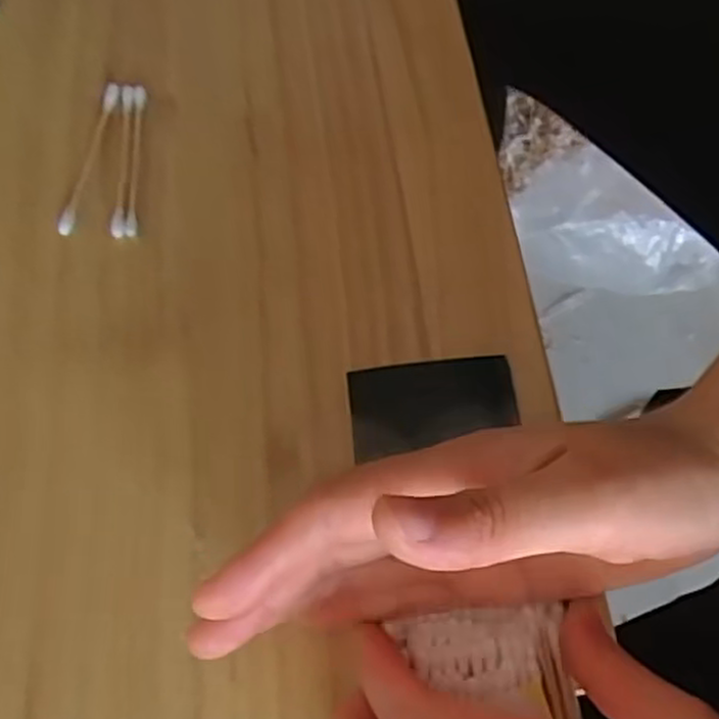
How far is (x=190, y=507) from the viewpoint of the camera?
0.890ft

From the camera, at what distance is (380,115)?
1.113ft

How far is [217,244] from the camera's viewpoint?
312mm

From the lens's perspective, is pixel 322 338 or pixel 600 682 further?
pixel 322 338

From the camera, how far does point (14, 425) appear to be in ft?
0.934

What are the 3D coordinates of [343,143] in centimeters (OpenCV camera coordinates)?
(-0.6, -9.1, 33.3)

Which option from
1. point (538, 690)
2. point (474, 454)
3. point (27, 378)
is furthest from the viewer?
point (27, 378)

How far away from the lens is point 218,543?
26.6 cm

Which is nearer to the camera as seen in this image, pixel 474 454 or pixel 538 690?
pixel 474 454

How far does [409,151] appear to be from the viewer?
33.0cm

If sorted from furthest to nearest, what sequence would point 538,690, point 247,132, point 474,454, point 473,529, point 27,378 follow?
point 247,132
point 27,378
point 538,690
point 474,454
point 473,529

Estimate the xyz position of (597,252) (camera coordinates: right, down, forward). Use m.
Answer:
(0.226, -0.101, 0.737)

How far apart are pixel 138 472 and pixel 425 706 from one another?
130 mm

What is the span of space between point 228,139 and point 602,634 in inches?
9.35

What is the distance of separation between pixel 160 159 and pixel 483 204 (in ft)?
0.432

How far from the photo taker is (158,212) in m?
0.317

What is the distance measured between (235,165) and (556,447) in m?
0.194

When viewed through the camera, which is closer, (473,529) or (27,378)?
(473,529)

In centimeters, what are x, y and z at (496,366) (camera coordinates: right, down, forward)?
(5.1, 0.2, 29.0)

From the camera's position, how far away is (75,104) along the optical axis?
0.342 m

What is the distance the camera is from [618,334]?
849 millimetres

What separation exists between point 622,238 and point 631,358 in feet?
0.525

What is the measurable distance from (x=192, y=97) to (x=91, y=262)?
87 millimetres
